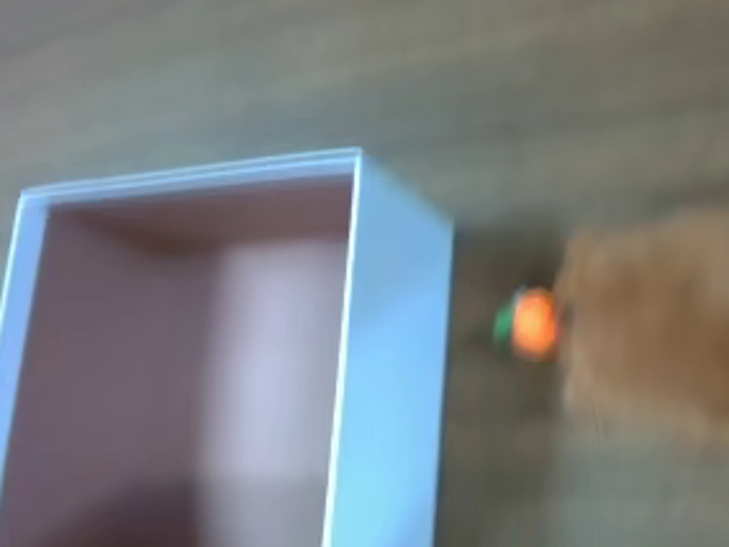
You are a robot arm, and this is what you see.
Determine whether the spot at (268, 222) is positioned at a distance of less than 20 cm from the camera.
No.
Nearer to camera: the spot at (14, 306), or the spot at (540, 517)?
spot at (540, 517)
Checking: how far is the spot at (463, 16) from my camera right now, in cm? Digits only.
44.7
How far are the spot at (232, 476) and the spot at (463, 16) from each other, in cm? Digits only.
26.9
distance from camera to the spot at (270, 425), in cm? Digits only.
43.7
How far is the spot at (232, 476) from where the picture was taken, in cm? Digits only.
44.1
